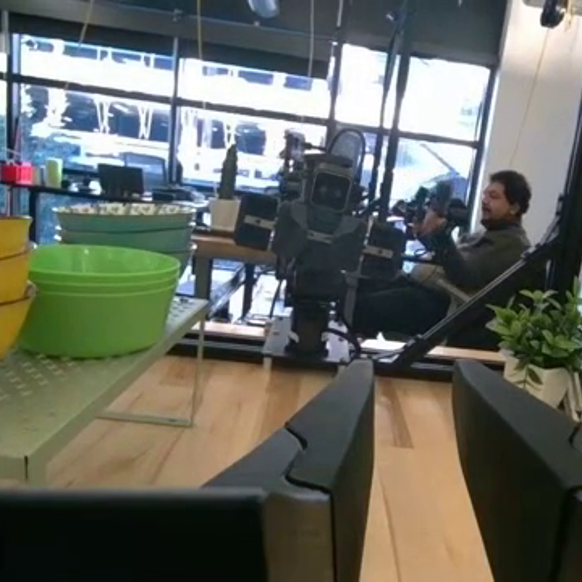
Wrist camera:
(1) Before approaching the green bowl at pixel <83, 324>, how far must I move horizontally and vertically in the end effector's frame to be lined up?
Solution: Left: 19.3 centimetres, then down: 7.5 centimetres
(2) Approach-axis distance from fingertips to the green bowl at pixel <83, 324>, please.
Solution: 20.8 centimetres
